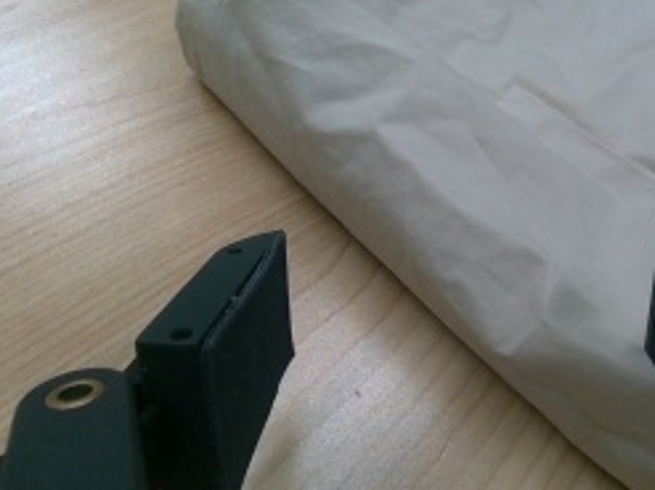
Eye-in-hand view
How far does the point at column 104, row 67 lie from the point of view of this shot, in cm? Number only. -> 19
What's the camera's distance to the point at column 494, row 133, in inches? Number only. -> 5
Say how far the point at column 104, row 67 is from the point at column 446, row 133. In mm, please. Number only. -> 123
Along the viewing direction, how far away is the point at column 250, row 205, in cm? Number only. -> 16
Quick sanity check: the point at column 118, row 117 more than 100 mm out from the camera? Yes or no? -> yes
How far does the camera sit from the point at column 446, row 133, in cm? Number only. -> 12
